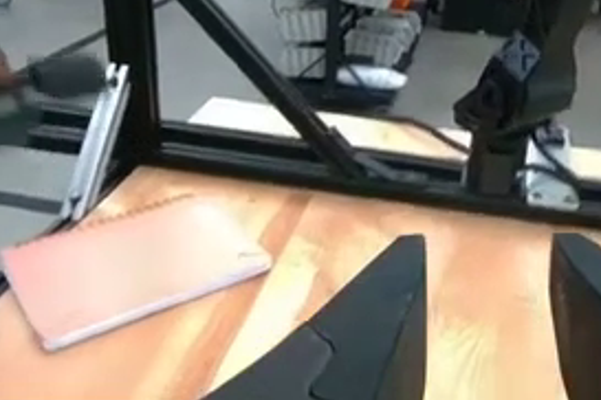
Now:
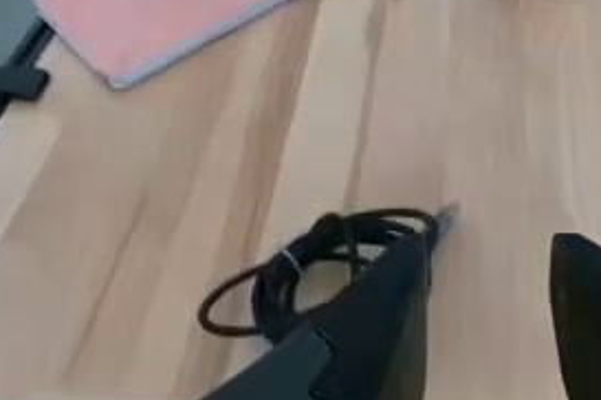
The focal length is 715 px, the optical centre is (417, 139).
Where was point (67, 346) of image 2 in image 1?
out of view
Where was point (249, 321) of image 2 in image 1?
out of view
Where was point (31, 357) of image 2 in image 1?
out of view
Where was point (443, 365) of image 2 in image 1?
out of view
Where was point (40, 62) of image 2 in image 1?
out of view
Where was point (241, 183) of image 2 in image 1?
out of view
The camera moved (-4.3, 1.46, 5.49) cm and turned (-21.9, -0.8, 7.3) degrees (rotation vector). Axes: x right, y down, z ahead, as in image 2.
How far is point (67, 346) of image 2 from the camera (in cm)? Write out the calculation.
Match in image 1: out of view, so can't triangulate
Depth by eye ≈ 32.6 cm
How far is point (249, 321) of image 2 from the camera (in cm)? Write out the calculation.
Match in image 1: out of view, so can't triangulate
Depth by eye ≈ 33.2 cm
